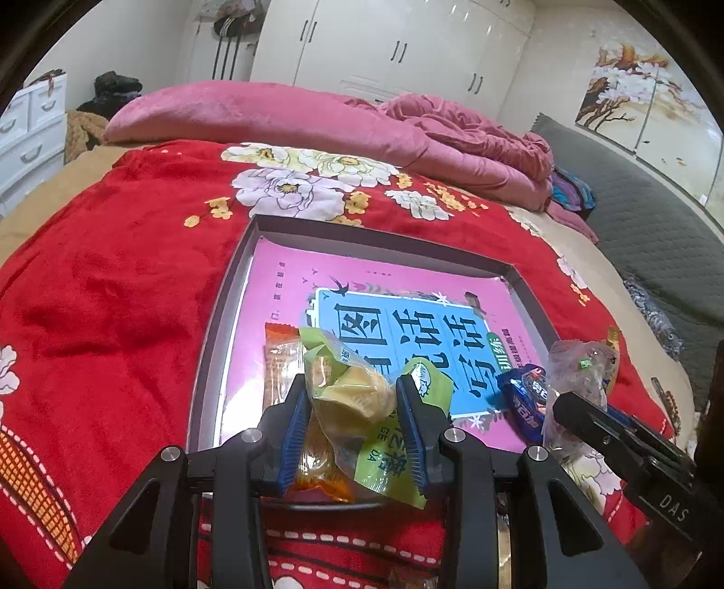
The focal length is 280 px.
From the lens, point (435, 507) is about 0.13 meters away.
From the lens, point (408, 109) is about 0.76 meters away.
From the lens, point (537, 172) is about 0.76 meters away.
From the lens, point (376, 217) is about 0.33 meters away.
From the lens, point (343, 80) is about 1.80 meters away.
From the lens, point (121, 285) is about 0.16 meters away.
